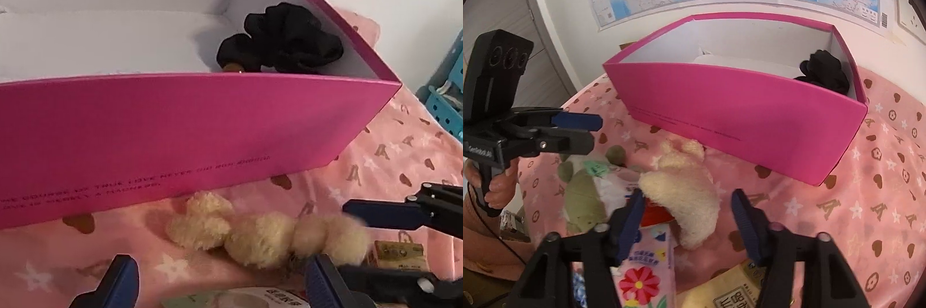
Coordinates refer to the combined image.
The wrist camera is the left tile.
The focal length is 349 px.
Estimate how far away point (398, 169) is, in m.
0.35
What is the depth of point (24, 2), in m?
0.27
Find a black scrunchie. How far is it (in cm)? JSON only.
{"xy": [280, 40], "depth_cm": 28.2}
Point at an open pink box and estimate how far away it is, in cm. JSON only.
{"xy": [164, 125], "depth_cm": 16.0}
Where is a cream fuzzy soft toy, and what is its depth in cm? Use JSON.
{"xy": [266, 235], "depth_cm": 18.2}
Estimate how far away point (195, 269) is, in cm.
20.0
